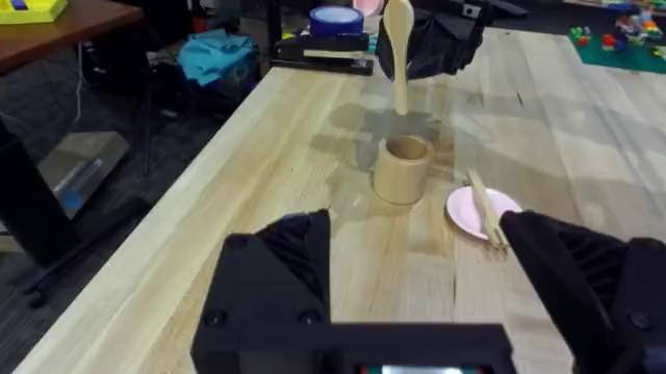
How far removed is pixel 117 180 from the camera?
1718 mm

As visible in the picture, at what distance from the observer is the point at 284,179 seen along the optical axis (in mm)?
450

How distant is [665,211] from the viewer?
0.424m

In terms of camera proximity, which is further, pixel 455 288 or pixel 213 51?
pixel 213 51

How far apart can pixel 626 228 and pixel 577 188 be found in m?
0.067

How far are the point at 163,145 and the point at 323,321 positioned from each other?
2011mm

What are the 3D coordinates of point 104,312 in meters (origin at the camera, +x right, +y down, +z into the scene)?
(-0.189, 0.102, 0.318)

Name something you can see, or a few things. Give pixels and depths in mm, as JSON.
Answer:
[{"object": "spoon", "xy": [399, 47], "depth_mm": 323}]

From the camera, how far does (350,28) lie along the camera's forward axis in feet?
2.115

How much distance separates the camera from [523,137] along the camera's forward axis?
1.733 feet

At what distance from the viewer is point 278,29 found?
164.8 cm

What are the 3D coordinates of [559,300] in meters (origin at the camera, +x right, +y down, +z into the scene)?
(0.080, 0.039, 0.133)

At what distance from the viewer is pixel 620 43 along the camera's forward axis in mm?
786

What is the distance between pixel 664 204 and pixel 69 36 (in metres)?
1.342

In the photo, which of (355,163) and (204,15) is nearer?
(355,163)

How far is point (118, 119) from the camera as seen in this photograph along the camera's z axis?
2.086 metres

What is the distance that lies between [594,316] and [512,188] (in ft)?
1.189
